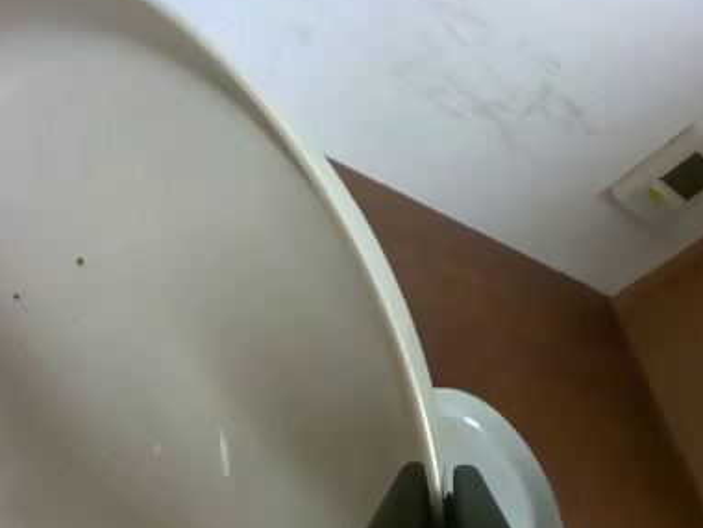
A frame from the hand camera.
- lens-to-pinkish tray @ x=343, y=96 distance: not found
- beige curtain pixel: not in the image
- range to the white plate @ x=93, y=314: 133 millimetres
